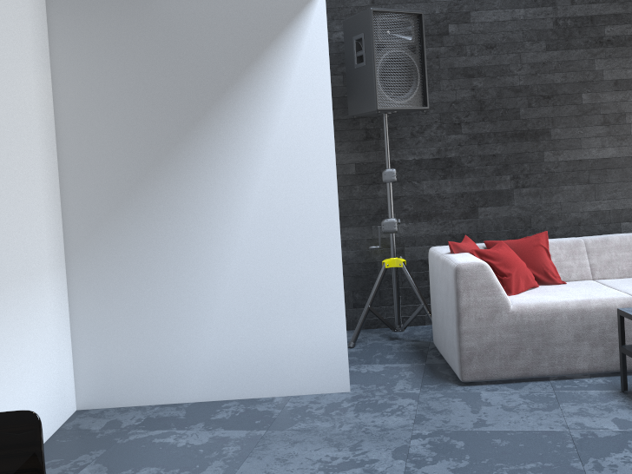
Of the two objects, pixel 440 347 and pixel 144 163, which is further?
pixel 440 347

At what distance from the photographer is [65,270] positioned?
4241 millimetres

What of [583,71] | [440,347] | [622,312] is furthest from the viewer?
[583,71]

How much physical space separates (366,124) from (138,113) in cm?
212

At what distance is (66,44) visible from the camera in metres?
4.14

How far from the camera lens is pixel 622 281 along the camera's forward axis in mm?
4739

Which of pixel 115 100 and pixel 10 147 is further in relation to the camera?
pixel 115 100

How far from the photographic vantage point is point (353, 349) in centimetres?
531

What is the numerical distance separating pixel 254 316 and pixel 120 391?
2.79 feet

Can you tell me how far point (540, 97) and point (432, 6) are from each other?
107 centimetres

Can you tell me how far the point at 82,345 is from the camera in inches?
169

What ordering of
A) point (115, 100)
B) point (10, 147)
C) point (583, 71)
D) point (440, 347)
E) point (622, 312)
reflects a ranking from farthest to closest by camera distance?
point (583, 71) → point (440, 347) → point (115, 100) → point (622, 312) → point (10, 147)

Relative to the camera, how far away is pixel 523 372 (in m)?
4.26

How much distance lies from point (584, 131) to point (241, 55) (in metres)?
2.96

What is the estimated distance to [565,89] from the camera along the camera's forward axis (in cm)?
578

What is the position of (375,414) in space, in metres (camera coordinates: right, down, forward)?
(0.30, 0.89, 3.90)

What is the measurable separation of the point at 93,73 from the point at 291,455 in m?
2.27

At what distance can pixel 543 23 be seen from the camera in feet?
18.8

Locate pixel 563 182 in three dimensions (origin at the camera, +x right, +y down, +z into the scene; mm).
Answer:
(1888, -414, 5841)

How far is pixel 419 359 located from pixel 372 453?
1.59 m

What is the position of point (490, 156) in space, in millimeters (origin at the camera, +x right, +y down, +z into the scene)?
(1329, -611, 5819)

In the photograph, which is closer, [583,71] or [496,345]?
[496,345]

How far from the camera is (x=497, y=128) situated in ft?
19.0
